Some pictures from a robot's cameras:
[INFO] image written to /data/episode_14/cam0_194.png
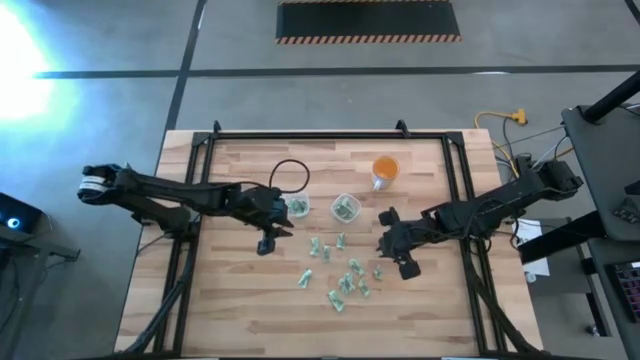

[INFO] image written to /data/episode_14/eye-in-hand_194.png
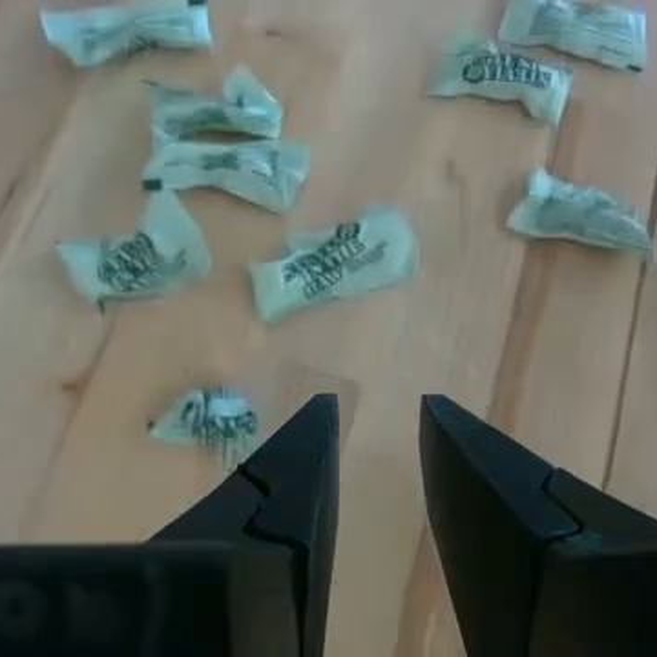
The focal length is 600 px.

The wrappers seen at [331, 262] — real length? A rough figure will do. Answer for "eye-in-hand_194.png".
0.06 m
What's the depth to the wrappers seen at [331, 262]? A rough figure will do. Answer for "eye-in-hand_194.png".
0.21 m
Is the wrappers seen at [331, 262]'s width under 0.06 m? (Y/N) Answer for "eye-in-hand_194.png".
Y
